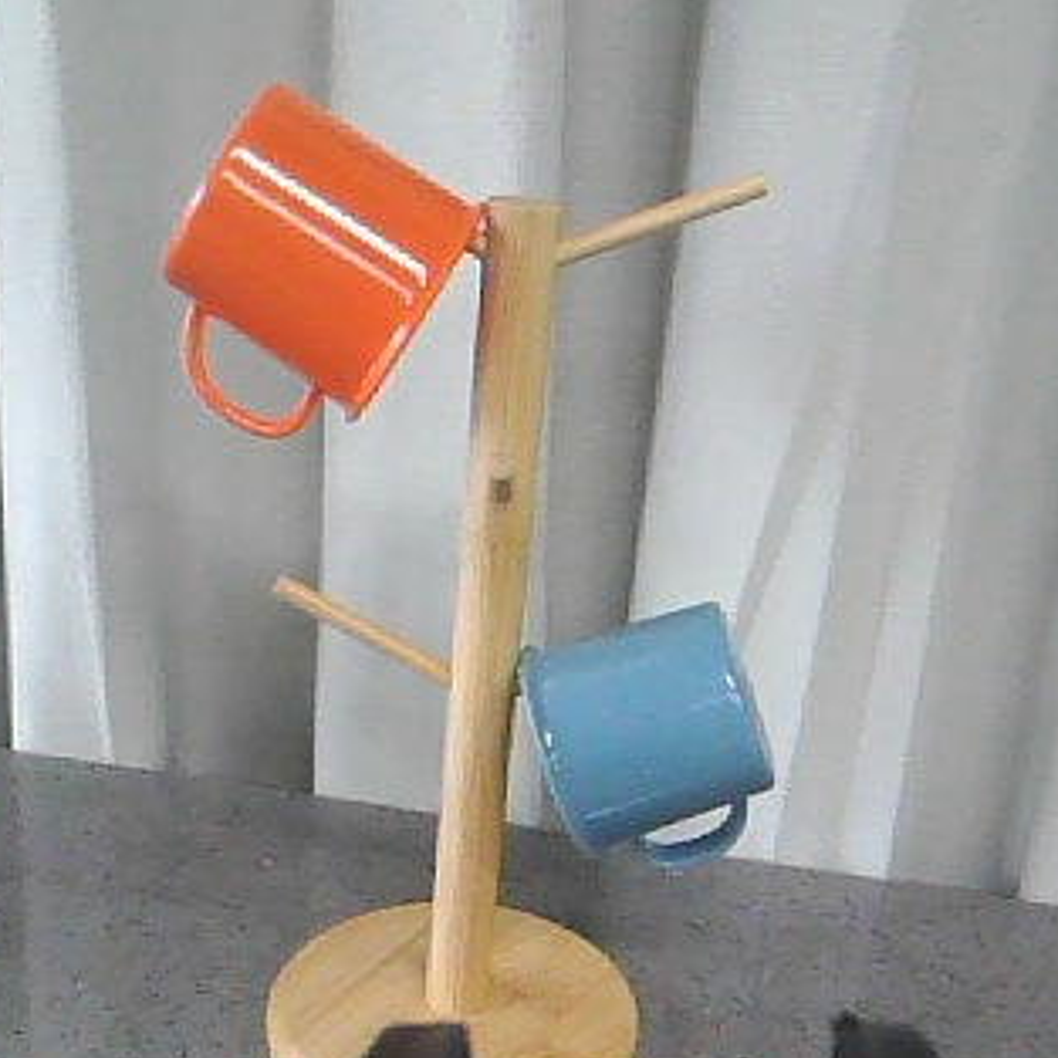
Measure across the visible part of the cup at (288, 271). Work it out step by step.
Real size ≈ 6.9 cm
Edges: (187, 208), (404, 345)
Size in the image = √((404 − 187)² + (345 − 208)²) = 257 px
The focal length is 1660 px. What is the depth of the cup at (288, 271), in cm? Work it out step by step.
Distance = focal length × real size ÷ size in the image = 1660 × 6.9 ÷ 257 = 44.6 cm
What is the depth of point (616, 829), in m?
0.542
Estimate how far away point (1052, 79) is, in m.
0.590
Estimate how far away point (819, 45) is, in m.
0.583
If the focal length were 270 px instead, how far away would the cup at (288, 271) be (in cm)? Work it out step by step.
Distance = focal length × real size ÷ size in the image = 270 × 6.9 ÷ 257 = 7.2 cm
